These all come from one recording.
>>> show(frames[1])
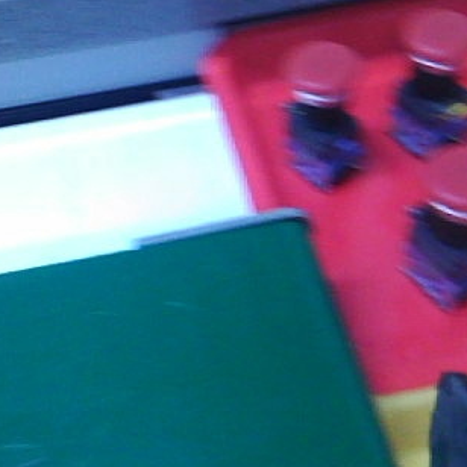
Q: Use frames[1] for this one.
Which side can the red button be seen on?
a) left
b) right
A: b
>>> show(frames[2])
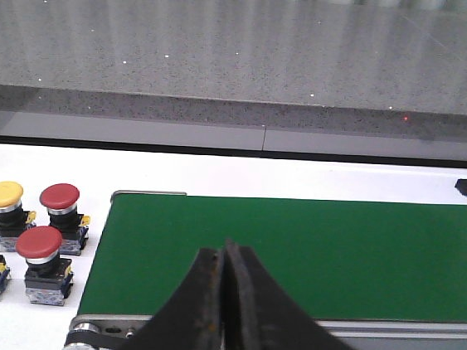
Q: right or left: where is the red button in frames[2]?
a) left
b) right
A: a
